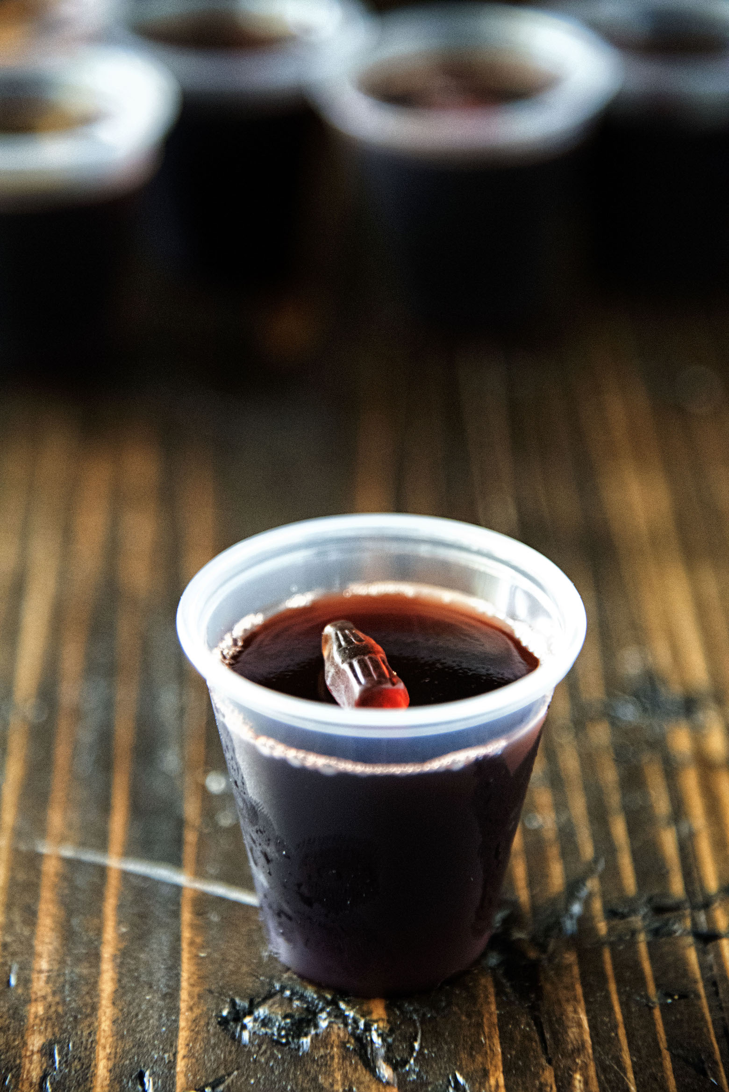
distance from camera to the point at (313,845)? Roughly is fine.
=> 284 mm
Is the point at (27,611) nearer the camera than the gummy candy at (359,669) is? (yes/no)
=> No
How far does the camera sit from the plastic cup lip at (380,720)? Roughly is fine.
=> 267 mm
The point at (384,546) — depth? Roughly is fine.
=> 322 mm
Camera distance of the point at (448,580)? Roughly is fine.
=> 320 mm
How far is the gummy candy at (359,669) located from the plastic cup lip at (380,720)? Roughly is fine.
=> 14 mm
